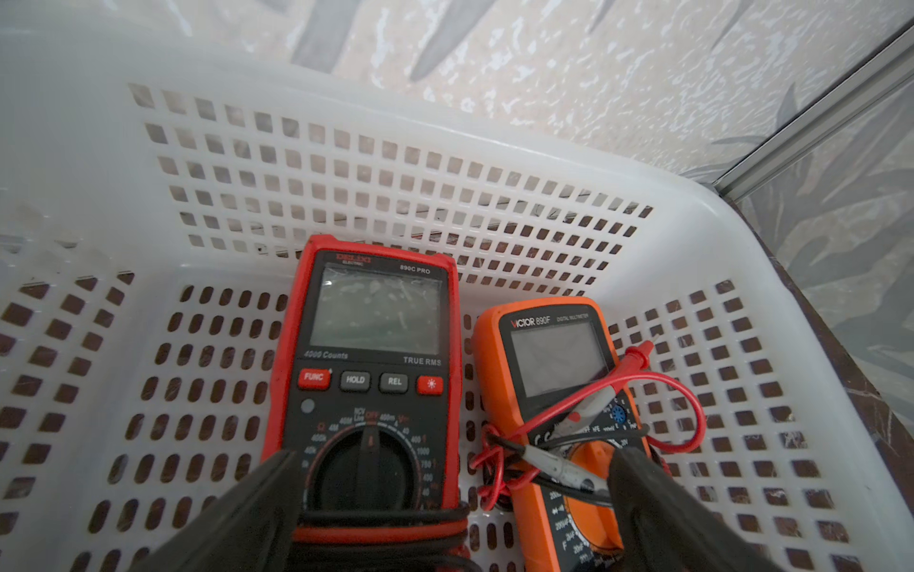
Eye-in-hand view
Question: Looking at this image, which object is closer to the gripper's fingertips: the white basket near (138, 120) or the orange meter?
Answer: orange meter

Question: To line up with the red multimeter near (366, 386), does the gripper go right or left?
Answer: left

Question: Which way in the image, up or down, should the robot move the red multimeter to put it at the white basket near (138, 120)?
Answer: up

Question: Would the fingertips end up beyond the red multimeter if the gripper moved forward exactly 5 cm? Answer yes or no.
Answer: yes

